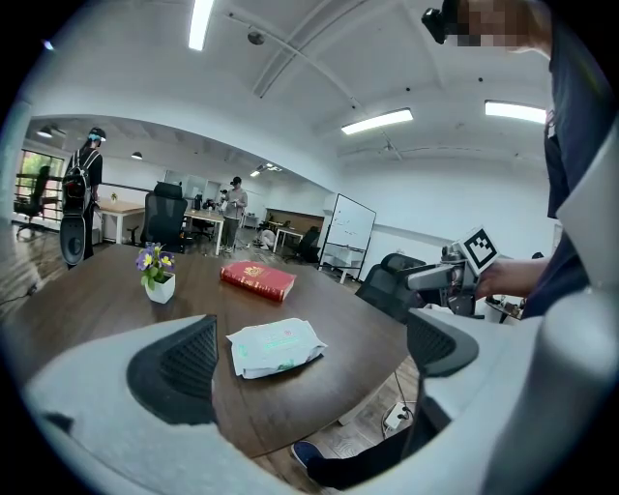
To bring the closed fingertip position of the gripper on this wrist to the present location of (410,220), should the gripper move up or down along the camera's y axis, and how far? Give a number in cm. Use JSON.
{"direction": "up", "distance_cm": 54.5}

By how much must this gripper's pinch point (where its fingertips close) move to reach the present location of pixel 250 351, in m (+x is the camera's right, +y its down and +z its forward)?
(-0.135, 0.157, 0.130)

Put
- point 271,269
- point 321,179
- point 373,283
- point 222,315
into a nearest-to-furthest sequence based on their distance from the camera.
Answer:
point 222,315, point 271,269, point 373,283, point 321,179

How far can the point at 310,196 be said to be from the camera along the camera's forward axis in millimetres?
4818

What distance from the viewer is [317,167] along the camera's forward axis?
346.5 centimetres

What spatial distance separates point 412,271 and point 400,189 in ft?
10.714

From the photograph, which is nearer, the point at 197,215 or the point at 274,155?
the point at 197,215

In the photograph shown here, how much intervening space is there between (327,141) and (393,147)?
5.831ft

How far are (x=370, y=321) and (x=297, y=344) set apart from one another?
0.357 m

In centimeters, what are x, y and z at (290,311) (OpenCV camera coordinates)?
(-8.2, 22.5, 46.7)

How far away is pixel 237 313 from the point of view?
1.234 ft

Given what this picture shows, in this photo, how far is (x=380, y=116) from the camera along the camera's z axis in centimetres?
161.7

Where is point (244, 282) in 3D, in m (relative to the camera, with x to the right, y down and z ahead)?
(-0.264, 0.140, 0.508)

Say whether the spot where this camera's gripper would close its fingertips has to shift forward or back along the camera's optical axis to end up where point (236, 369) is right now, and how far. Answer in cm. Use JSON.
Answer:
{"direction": "forward", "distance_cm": 9.1}

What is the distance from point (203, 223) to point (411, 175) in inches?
208.65

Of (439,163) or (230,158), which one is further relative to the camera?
(230,158)

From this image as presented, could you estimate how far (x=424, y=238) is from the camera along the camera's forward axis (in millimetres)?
2462

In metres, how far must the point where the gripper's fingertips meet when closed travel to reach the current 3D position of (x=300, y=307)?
0.439

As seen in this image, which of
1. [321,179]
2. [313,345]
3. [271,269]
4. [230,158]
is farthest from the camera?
[230,158]

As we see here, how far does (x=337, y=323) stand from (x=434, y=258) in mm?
2803

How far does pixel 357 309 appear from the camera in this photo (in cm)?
59.2

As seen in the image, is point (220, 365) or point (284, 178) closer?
point (220, 365)

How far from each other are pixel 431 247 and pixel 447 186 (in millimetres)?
1214

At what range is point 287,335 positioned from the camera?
30.8 cm

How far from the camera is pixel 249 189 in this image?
515.4 centimetres

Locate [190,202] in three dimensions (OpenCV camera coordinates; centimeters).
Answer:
(-291.9, -100.1, 275.2)

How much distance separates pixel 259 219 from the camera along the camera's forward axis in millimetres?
5607
